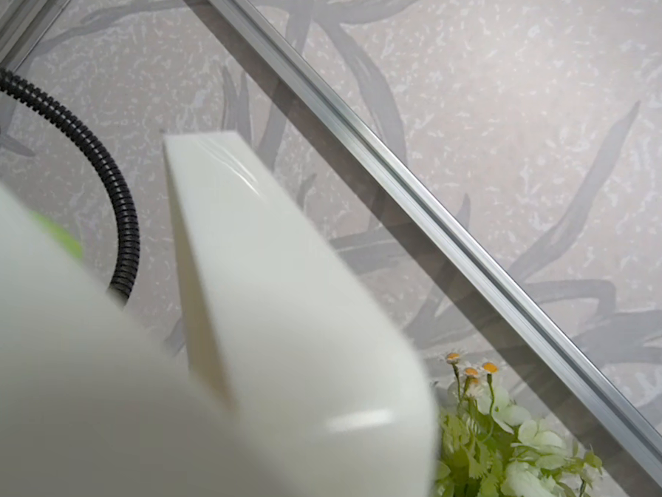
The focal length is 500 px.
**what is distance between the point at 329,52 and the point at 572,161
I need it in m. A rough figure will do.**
0.27 metres

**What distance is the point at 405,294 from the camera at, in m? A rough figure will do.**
0.52 metres

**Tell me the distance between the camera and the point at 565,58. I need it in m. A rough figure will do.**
0.49 metres

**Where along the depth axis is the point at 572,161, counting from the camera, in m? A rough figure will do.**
0.49 metres

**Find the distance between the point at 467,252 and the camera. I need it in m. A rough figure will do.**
0.47 metres

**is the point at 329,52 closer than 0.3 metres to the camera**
no

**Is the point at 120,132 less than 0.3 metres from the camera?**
no

